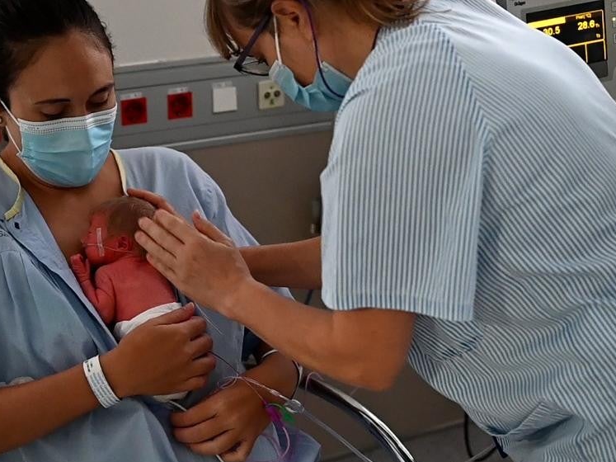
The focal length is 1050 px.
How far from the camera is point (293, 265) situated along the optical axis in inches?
67.9

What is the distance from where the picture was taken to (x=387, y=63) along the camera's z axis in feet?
3.97

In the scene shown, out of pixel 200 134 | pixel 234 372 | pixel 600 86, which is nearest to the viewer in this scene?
pixel 600 86

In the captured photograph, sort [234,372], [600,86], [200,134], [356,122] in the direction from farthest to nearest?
[200,134] → [234,372] → [600,86] → [356,122]

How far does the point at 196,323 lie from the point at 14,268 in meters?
0.29

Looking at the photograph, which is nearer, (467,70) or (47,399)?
(467,70)

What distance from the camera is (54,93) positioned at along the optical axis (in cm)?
161

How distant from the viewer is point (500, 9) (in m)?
1.43

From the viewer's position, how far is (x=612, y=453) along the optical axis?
1.32 m

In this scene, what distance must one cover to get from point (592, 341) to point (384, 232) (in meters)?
0.32

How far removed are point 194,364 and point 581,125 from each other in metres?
0.69

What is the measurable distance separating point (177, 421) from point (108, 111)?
503mm

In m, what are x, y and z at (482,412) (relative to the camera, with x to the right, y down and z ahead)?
(0.23, 0.24, 1.41)

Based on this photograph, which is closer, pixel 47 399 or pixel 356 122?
pixel 356 122

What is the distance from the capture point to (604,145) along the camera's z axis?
4.19 feet

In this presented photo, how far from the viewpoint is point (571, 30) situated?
206cm

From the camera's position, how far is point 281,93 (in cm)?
239

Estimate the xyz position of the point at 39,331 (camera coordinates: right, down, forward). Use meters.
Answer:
(-0.41, 0.15, 1.60)

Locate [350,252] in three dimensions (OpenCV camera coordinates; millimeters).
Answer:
(48, 24, 1188)

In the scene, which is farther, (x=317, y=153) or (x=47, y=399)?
(x=317, y=153)

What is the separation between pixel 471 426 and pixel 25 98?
5.82 ft

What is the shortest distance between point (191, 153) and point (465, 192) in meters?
1.30

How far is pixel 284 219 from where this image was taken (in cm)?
255
